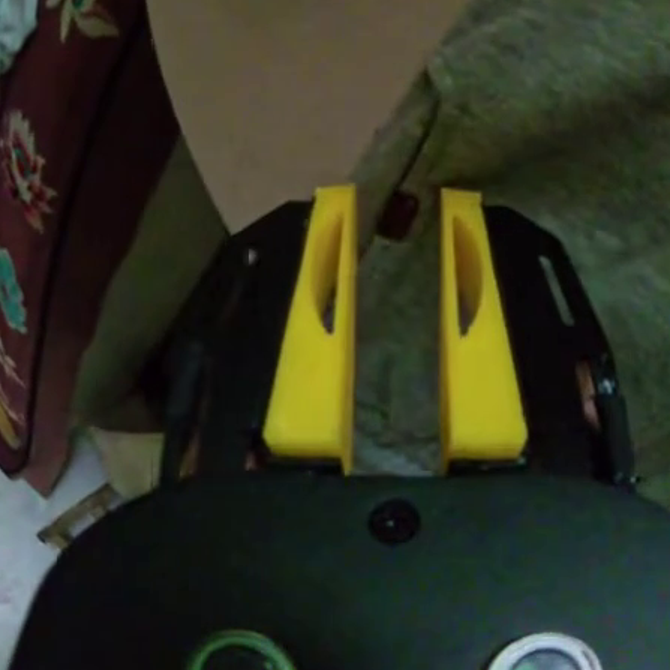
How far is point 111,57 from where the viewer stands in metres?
0.314

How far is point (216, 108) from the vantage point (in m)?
0.197

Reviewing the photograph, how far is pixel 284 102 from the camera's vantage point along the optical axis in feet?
0.580

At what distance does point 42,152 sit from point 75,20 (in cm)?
16.4

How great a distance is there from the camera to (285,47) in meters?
0.164

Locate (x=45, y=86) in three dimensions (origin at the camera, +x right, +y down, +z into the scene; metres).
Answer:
(-0.337, -0.240, 0.356)

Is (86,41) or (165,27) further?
(86,41)

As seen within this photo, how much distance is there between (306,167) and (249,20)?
0.268 feet

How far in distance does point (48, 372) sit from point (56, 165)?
0.524 m

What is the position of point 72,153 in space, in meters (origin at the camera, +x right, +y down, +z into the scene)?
(-0.298, -0.173, 0.392)

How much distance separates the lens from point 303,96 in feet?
0.561

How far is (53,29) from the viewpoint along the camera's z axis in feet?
1.044

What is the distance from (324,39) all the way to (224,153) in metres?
0.082

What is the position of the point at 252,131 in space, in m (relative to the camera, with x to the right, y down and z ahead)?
(-0.044, -0.098, 0.192)

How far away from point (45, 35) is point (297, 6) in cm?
39.1

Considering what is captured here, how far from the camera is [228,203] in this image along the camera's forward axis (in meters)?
0.217

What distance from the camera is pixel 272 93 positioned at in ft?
0.583

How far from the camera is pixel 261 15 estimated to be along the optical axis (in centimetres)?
16.1

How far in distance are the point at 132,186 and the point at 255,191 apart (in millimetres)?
380
